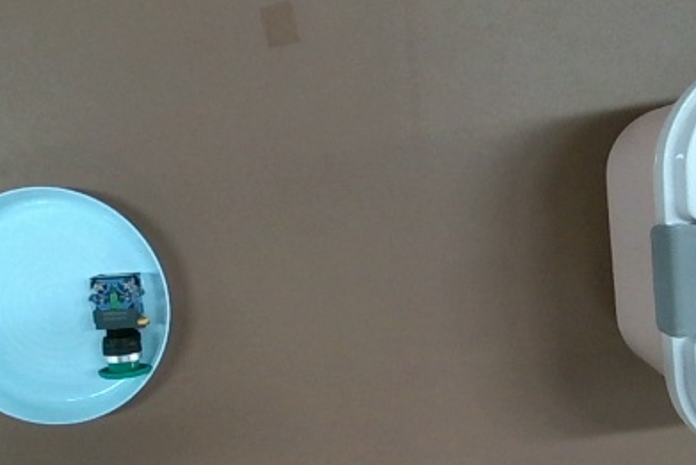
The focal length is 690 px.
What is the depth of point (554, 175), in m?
0.526
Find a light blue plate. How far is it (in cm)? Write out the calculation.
Position in the image: (16, 335)
Edges: (48, 187), (48, 423)
Apparent size = 423 - 187 = 236 px
Physical size ≈ 18.3 cm
Depth = focal length * physical size / apparent size = 690 * 18.3 / 236 = 53.5 cm
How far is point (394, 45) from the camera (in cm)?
51.0
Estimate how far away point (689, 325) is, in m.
0.388
